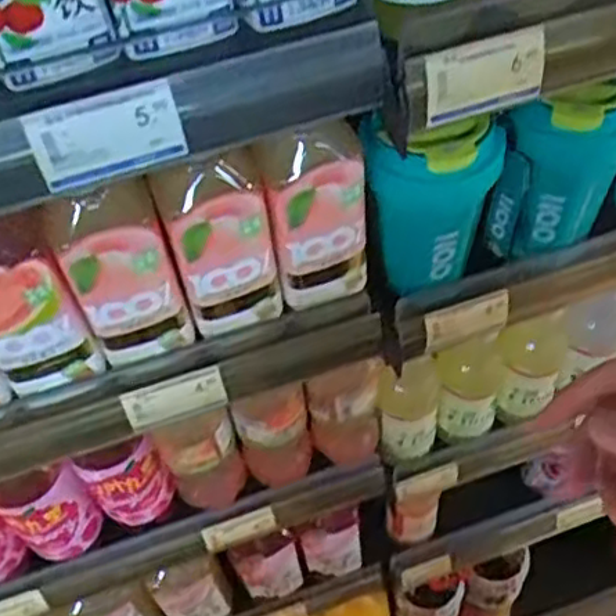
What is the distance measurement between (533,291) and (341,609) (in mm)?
618

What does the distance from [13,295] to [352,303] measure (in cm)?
21.3

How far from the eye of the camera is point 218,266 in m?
0.482

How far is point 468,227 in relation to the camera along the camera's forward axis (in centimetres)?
52.6

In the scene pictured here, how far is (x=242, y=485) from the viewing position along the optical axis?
73.0 centimetres

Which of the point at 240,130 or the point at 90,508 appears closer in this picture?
the point at 240,130

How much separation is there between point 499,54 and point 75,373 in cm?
31.5

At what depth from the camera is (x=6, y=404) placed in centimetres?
51.5

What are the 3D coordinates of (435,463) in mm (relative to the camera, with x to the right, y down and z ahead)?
(126, 153, 804)

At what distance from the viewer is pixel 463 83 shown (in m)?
0.411

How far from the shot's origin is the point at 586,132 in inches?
19.15

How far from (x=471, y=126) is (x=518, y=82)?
0.059 m

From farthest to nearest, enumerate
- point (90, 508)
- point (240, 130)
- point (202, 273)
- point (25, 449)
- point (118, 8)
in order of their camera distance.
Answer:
point (90, 508), point (25, 449), point (202, 273), point (240, 130), point (118, 8)

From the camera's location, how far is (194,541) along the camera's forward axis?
2.450ft

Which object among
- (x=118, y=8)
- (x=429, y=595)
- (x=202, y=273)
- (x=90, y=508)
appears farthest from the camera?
(x=429, y=595)

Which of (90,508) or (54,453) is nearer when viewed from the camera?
(54,453)

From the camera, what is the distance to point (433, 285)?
1.870 feet

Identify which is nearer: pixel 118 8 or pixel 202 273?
pixel 118 8

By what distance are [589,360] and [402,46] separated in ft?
1.514

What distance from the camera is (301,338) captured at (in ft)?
1.804

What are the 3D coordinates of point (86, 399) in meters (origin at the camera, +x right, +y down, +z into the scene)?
(-0.144, 0.059, 0.533)

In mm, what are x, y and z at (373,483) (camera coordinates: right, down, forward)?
(61, 165, 769)

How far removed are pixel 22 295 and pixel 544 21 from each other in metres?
0.314
